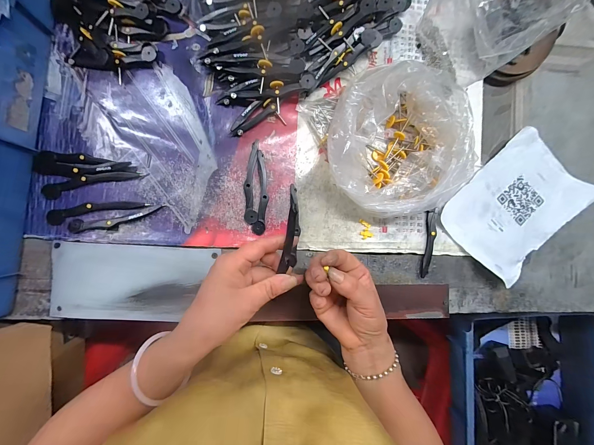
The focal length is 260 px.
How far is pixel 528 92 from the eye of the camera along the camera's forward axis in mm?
391

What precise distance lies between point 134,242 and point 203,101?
0.675 ft

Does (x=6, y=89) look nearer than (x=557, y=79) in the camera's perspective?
Yes

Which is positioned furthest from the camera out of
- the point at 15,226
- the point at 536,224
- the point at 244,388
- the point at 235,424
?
the point at 536,224

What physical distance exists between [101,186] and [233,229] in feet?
0.58

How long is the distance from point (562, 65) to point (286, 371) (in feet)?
1.94

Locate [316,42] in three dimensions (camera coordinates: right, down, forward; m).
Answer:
(0.025, -0.240, 0.344)

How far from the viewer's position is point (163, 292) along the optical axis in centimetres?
33.2

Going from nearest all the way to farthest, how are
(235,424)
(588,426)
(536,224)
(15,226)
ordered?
(235,424)
(15,226)
(536,224)
(588,426)

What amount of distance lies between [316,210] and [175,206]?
0.19m

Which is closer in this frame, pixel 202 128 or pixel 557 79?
pixel 202 128

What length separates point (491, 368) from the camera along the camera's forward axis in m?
0.53

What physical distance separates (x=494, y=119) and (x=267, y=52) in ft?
1.14

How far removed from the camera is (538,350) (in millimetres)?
495

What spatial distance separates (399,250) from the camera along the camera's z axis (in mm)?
366

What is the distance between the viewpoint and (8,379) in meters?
0.30

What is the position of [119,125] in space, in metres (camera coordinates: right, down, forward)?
(-0.229, -0.126, 0.335)

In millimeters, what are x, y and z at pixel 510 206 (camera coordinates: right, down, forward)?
(318, -24, 386)

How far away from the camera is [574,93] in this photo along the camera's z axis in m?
0.40

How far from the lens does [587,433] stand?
521 millimetres

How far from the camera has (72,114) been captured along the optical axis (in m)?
0.33

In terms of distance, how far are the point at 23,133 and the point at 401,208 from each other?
1.511 feet

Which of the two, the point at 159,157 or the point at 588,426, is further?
the point at 588,426
